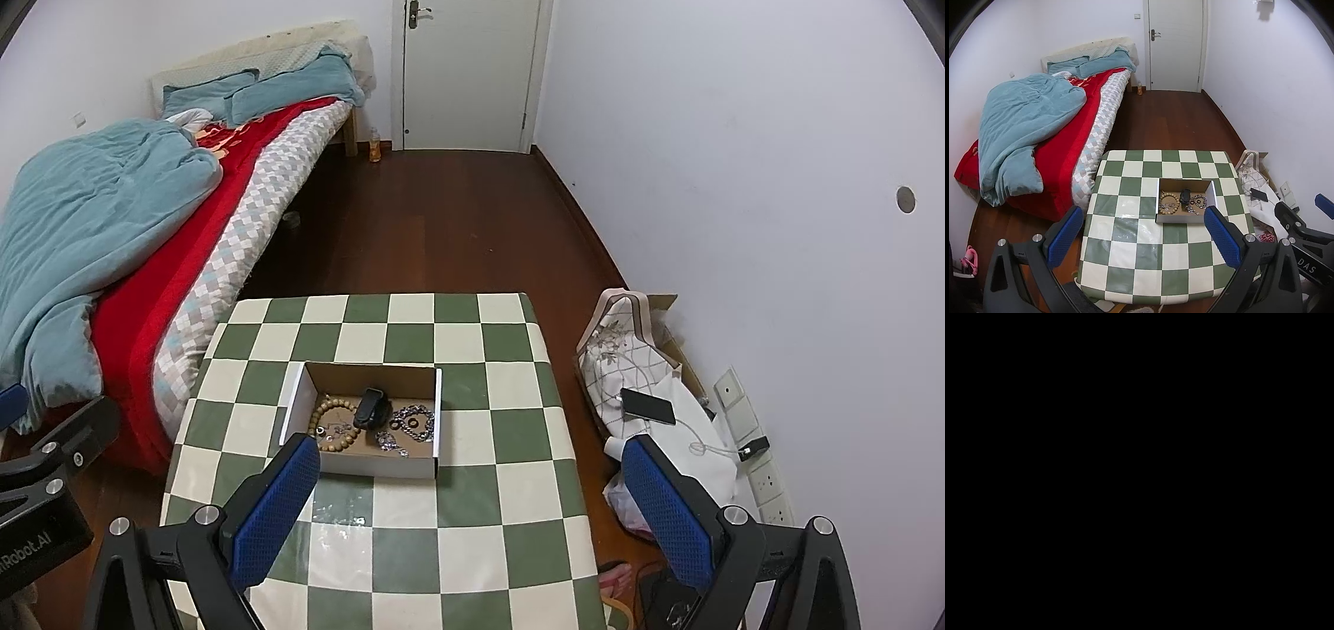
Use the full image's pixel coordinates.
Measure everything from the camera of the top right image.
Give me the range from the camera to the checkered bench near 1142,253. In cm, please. approx. 36.3 cm
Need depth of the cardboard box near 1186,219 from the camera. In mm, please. approx. 387 mm
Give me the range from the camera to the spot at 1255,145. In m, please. approx. 0.994 m
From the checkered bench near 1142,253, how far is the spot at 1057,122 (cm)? approx. 69.6 cm
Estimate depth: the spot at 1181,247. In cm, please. approx. 36.9 cm
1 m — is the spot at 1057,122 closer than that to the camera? yes
